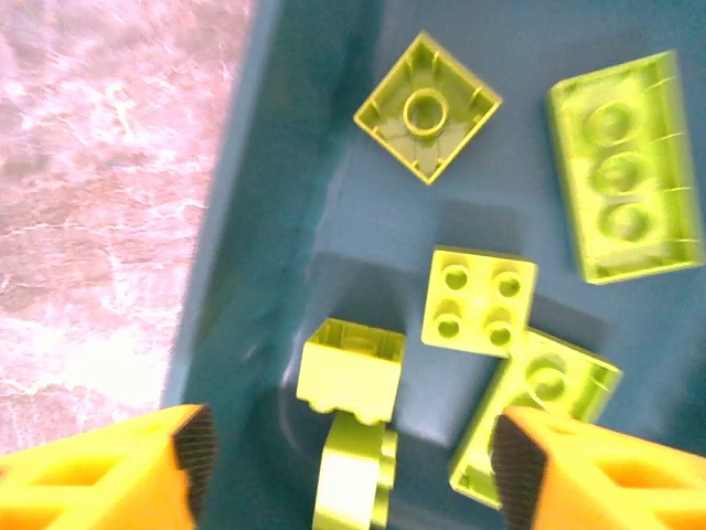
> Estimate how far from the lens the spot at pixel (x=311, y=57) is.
Close to 11.7cm.
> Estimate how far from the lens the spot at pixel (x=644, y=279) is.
Close to 14.8cm.
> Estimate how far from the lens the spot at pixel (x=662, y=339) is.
Close to 14.9cm.
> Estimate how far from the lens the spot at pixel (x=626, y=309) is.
Close to 15.0cm.
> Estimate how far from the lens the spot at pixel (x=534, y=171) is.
Close to 15.0cm.
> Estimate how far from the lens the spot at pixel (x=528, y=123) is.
Close to 14.8cm.
